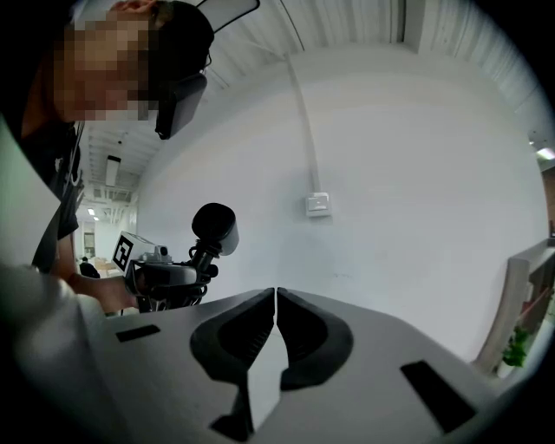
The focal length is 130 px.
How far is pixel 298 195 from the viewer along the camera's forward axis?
20.29 inches

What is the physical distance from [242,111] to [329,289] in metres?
1.082

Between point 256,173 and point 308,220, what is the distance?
34.2cm

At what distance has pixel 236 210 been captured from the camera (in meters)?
0.645

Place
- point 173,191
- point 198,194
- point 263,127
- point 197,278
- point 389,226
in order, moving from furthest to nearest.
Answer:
point 173,191 → point 198,194 → point 263,127 → point 389,226 → point 197,278

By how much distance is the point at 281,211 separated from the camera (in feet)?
1.778

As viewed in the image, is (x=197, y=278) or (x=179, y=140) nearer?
(x=197, y=278)

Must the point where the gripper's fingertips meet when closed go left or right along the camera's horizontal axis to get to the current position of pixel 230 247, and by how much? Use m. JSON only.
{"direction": "left", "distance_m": 0.076}

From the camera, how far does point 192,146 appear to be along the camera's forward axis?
919 millimetres

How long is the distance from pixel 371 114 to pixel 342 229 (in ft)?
1.688

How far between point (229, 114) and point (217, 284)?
3.679ft

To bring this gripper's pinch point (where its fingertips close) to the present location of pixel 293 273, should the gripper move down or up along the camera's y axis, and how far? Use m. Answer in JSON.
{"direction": "down", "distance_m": 0.149}

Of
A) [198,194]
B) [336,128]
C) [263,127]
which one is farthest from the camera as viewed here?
[198,194]

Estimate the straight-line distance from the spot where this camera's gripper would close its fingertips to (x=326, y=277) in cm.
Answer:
41.0

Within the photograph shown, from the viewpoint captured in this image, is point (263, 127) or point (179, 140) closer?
point (263, 127)

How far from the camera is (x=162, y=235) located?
105.7 cm

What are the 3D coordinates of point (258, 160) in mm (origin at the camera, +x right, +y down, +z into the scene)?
(-86, -302, 609)

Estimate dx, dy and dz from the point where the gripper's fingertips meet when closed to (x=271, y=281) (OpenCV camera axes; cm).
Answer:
(-1.2, 19.7, 41.5)

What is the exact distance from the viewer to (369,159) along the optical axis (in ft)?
1.327

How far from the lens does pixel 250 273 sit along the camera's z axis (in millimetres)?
573

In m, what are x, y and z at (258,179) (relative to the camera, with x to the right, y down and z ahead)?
(-0.083, -0.204, 0.602)

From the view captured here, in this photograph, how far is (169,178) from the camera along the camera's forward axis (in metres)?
1.073

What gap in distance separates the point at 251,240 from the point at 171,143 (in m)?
1.659

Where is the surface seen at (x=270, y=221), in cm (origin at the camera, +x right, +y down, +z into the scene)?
(-2.3, -0.2, 55.8)

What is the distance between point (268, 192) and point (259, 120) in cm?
44.1

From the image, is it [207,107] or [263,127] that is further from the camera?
[207,107]

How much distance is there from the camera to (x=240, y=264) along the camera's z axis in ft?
1.975
